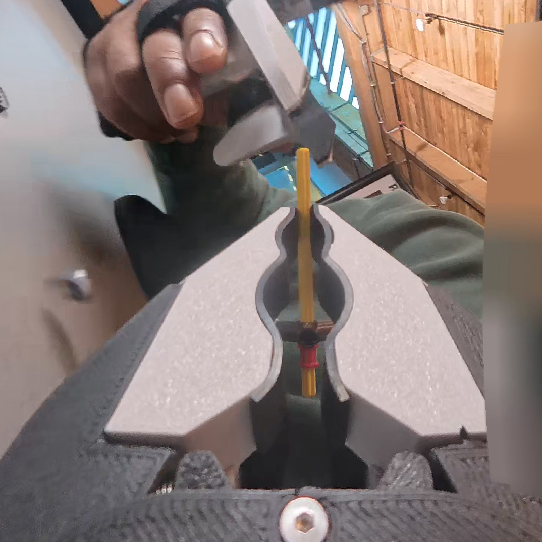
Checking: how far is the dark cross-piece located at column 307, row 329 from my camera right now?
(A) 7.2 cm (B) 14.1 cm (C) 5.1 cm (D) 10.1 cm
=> (B)
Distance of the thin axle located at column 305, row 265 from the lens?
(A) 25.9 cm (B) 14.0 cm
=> (B)
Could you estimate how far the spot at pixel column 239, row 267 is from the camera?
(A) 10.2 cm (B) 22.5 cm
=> (A)
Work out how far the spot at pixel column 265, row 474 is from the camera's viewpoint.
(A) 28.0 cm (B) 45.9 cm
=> (A)
